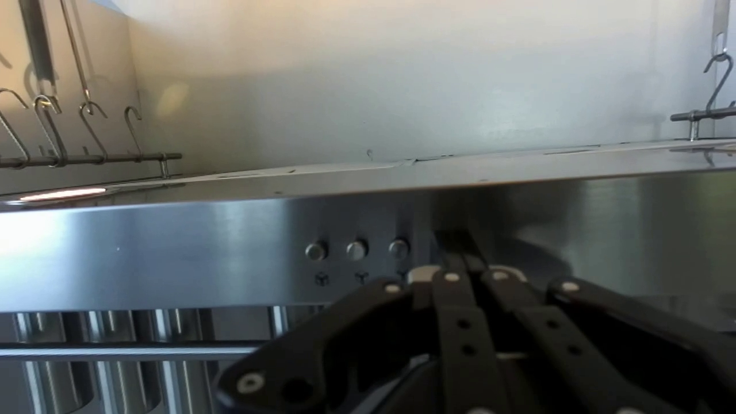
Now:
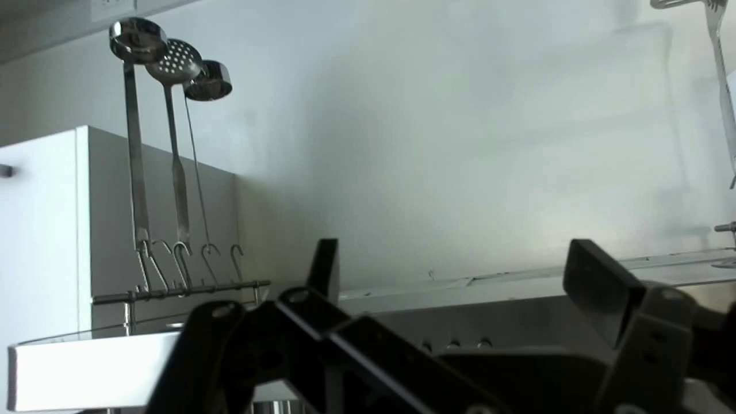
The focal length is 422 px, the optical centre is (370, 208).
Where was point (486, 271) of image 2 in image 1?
[429, 154]
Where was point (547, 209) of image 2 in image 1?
[503, 87]
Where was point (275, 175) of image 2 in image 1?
[181, 21]
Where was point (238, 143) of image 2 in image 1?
out of view
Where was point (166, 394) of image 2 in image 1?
on the gripper
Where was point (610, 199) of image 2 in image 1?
[572, 79]
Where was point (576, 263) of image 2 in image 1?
on the gripper
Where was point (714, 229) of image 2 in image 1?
[670, 118]
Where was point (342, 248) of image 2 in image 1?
[268, 120]
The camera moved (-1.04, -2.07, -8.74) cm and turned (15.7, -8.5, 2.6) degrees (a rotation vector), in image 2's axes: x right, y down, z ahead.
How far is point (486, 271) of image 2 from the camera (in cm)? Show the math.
In image 1: (429, 154)
Lens distortion: small
Corrected for the turn = (429, 154) rotated by (-15.7, 8.5, -2.6) degrees = (495, 266)
Parallax in x = 495 - 486 = 9 px, too small to triangulate
Estimated depth ~ 71.5 cm
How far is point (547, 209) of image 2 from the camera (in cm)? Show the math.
In image 1: (503, 87)
Lens distortion: small
Corrected for the turn = (503, 87) rotated by (-15.7, 8.5, -2.6) degrees = (565, 195)
Parallax in x = 565 - 547 = 18 px
Pixels from centre = 565 - 370 = 195 px
Depth = (focal length * move right - pixels from centre * move ahead) / parallax = (422 * (-1.04) - 195 * (-8.74)) / 18 = (-438.88 - (-1704.3)) / 18 = 1265.42 / 18 = 70.3 cm
